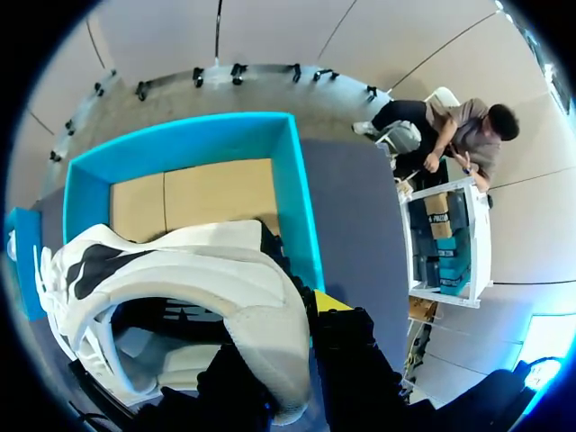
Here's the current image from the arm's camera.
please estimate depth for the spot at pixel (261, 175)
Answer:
The depth at the spot at pixel (261, 175) is 33.9 cm.
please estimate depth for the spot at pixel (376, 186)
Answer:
The depth at the spot at pixel (376, 186) is 43.2 cm.
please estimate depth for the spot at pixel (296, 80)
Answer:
The depth at the spot at pixel (296, 80) is 128.5 cm.
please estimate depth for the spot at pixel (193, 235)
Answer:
The depth at the spot at pixel (193, 235) is 11.0 cm.
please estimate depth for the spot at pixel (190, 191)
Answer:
The depth at the spot at pixel (190, 191) is 29.5 cm.
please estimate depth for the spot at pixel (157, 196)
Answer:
The depth at the spot at pixel (157, 196) is 27.3 cm.
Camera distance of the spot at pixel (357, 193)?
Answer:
In camera coordinates, the spot at pixel (357, 193) has a depth of 41.1 cm.
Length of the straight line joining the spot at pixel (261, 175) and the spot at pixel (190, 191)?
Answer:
The spot at pixel (190, 191) lies at a distance from the spot at pixel (261, 175) of about 13.5 cm.
